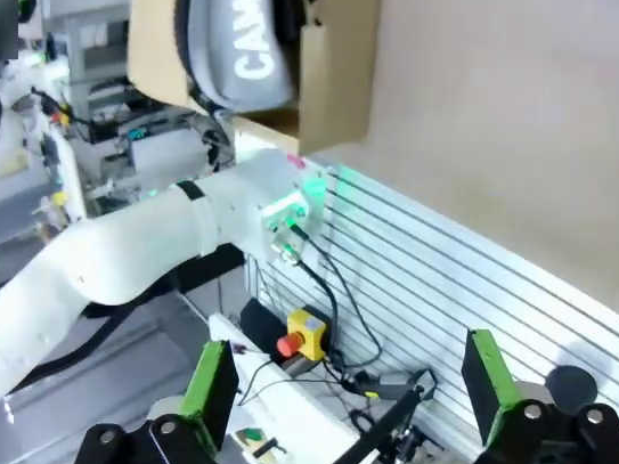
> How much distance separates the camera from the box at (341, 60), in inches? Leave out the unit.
12.2
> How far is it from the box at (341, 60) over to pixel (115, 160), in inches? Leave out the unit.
85.0
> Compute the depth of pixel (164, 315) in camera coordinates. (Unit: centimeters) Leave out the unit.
407.3
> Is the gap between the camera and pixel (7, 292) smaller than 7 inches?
No
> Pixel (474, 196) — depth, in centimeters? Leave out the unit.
32.2
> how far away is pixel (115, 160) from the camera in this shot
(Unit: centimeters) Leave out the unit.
214.1
